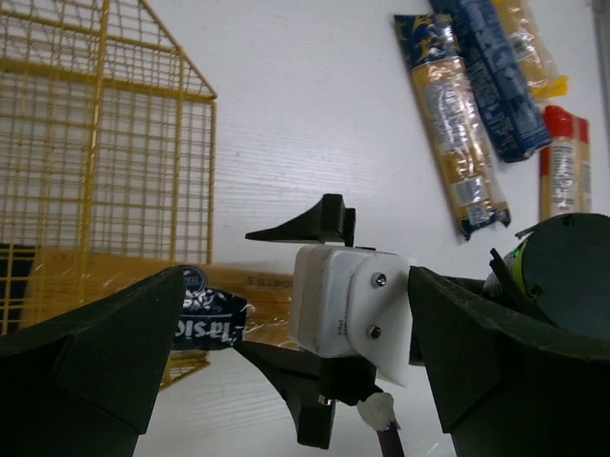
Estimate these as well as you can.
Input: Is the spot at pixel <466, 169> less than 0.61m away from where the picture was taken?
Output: Yep
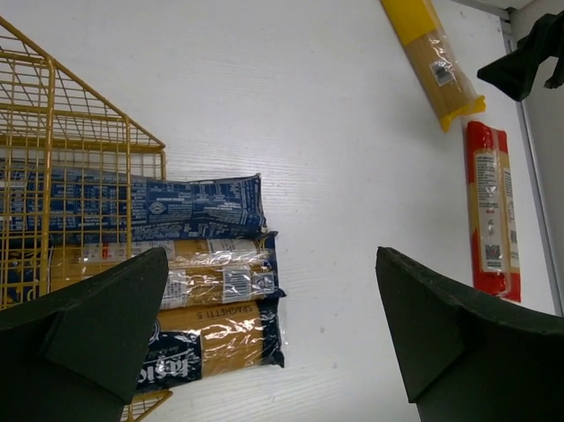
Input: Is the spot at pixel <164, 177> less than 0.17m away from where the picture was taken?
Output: Nope
